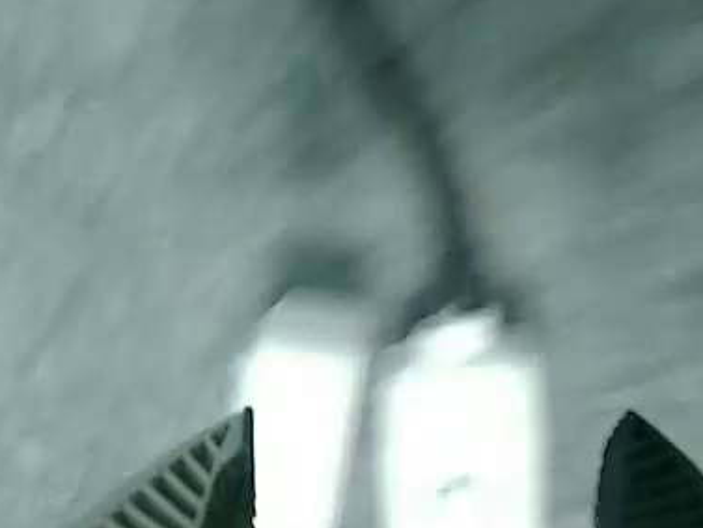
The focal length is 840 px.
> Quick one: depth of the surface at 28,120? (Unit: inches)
About 6.9 inches.
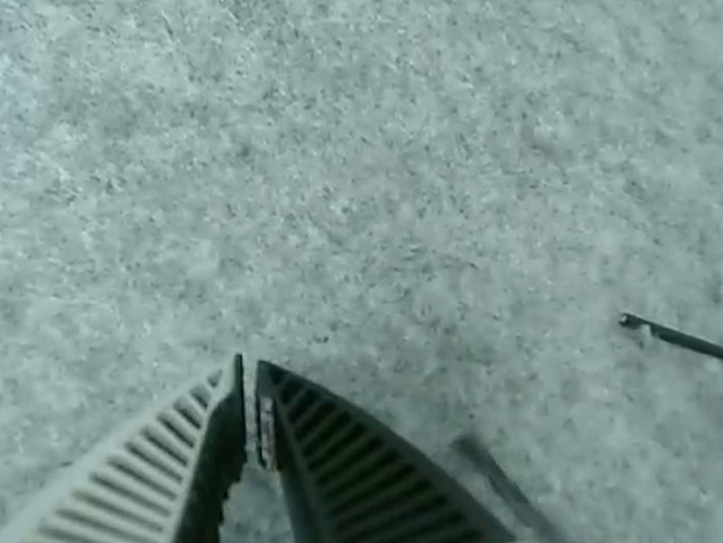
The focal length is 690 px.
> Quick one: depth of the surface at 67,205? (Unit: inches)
About 5.9 inches.
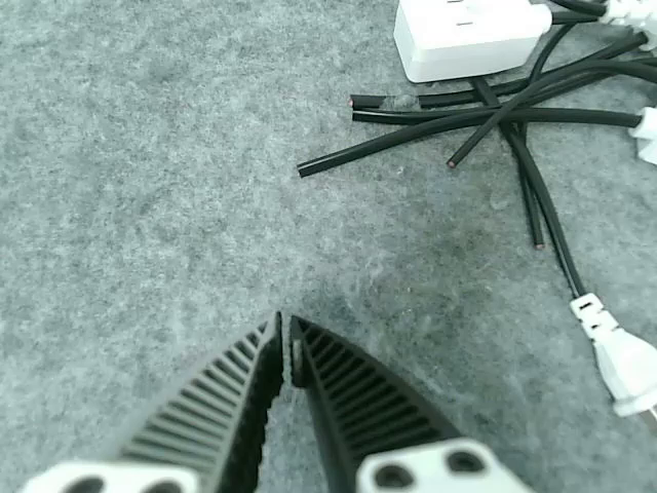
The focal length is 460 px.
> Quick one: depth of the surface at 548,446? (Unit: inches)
About 5.9 inches.
